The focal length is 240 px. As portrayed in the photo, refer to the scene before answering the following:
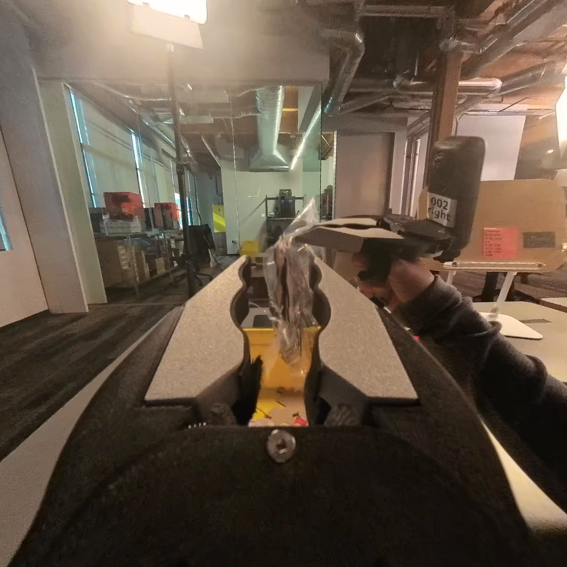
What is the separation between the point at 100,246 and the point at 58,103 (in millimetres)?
1566

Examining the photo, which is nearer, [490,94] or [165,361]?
[165,361]

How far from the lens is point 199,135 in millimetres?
4958

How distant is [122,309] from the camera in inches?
112.25

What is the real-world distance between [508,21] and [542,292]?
9.503 feet

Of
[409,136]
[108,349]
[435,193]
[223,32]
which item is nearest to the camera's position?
[435,193]

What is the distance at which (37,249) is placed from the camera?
2581 mm

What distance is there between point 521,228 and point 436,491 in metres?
0.823

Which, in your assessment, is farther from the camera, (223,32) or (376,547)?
(223,32)

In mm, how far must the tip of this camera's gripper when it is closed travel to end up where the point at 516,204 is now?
773

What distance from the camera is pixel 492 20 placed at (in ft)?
7.508

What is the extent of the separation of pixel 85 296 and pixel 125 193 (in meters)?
1.673

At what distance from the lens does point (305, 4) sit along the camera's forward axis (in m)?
2.120

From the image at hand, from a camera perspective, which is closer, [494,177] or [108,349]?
[108,349]

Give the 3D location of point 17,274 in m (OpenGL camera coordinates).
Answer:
(-2.707, 0.092, -2.419)

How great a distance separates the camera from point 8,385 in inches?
58.34

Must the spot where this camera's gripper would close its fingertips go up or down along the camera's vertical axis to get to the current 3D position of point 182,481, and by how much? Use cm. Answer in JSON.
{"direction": "down", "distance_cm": 5.3}

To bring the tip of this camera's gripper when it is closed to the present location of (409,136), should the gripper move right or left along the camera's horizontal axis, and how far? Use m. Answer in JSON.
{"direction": "right", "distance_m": 2.258}

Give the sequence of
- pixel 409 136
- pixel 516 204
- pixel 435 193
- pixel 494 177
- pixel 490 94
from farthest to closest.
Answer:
pixel 494 177 > pixel 409 136 > pixel 490 94 > pixel 516 204 > pixel 435 193

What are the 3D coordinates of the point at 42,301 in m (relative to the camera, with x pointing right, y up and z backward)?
(-2.691, -0.196, -2.655)

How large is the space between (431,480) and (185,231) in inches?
35.57

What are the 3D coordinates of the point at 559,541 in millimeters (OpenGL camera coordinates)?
(237, -222, -204)

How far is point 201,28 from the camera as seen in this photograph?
2303 millimetres

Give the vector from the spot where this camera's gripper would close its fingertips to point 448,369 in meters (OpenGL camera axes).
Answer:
(0.176, -0.107, -0.102)

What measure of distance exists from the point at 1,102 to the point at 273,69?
2621 millimetres

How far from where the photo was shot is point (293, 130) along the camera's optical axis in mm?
4928

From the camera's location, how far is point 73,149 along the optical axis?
8.798 feet
